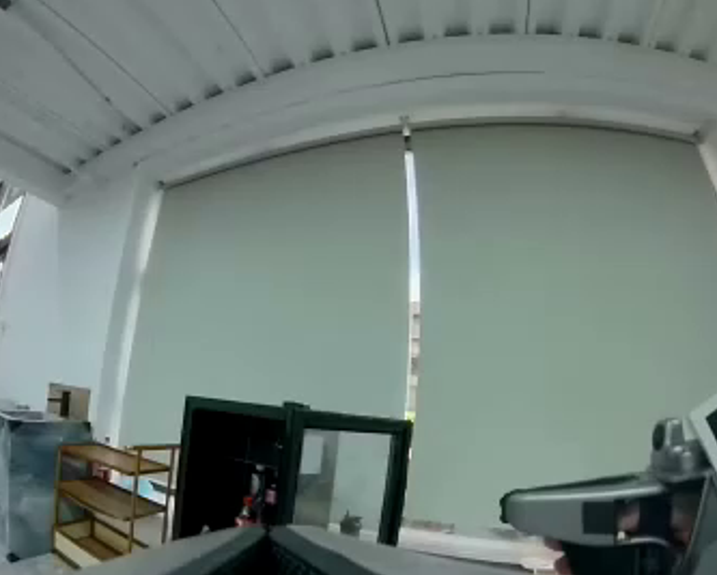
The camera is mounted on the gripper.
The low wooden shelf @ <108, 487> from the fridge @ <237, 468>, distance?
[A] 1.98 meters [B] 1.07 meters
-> B
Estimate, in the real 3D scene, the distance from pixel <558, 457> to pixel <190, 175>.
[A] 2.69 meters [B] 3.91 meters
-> A
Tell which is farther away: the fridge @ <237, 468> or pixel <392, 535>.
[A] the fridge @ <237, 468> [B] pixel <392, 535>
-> A
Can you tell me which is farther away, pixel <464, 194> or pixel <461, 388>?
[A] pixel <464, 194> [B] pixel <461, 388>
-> A
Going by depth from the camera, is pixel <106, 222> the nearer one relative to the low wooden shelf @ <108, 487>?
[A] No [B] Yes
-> A
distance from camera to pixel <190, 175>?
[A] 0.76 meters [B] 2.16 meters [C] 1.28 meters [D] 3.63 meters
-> B
